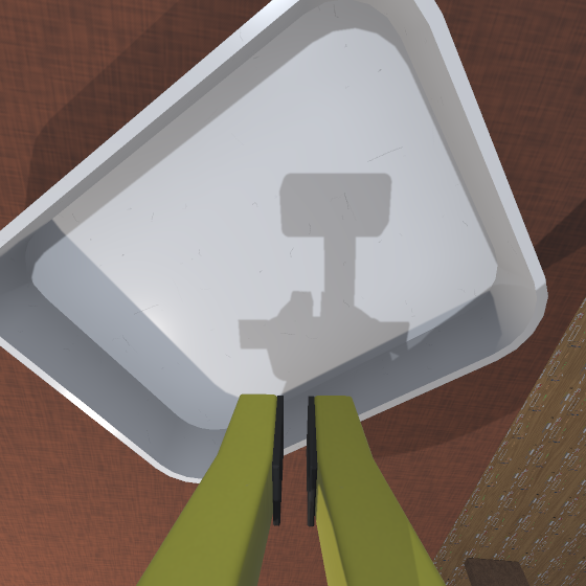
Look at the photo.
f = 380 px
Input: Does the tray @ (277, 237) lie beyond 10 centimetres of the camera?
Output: Yes.
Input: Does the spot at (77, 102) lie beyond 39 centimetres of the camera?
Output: No.
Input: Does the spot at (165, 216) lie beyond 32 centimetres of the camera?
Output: No.
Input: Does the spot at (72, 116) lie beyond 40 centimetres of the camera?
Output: No.
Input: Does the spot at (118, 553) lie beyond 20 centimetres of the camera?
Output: Yes.
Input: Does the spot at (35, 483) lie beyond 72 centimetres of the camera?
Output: No.
